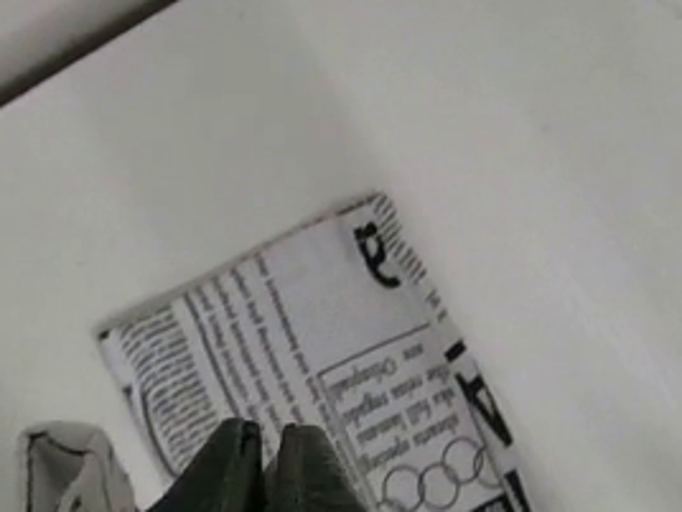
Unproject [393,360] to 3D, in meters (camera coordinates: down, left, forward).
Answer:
(0.044, -0.021, 0.412)

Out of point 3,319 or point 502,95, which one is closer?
point 3,319

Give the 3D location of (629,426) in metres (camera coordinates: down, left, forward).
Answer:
(0.077, -0.130, 0.447)

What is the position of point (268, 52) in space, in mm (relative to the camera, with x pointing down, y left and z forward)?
(-82, 30, 410)

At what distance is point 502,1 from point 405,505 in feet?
0.73

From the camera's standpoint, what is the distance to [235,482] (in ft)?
0.37

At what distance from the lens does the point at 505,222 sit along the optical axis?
0.44 metres

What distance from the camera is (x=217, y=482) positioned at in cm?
11.2

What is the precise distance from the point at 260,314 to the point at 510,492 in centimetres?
13.3

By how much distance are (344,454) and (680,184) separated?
20.3cm

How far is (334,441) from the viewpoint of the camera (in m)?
0.40

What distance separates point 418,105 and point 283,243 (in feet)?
0.28

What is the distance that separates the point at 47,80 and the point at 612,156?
0.25m

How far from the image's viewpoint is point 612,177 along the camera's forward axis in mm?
455

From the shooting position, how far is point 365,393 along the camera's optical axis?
407mm

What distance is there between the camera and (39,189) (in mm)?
376

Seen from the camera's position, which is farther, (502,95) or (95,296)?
(502,95)

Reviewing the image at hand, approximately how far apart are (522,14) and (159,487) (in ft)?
0.84

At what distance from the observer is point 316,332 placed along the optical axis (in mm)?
404

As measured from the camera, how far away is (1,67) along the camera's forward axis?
379 mm
